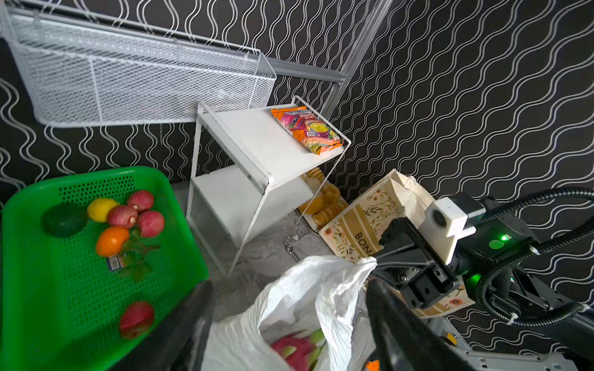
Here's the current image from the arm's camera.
Query: Find a white shelf. Give the pixel, then the depth in cm. If something is missing from the image, reply 'none'.
Result: (257, 144), 40.3cm
Query: Give the pixel coordinates of a snack packet. If something is missing from the image, reply 'none'.
Result: (308, 128)
Query: Work out how far the spot at (306, 93) is from the spot at (184, 116). Answer in cm. Number only.
Result: 50.7
Query: Which has the larger distance to the camera, the spot at (336, 148) or the spot at (474, 241)?
Result: spot at (336, 148)
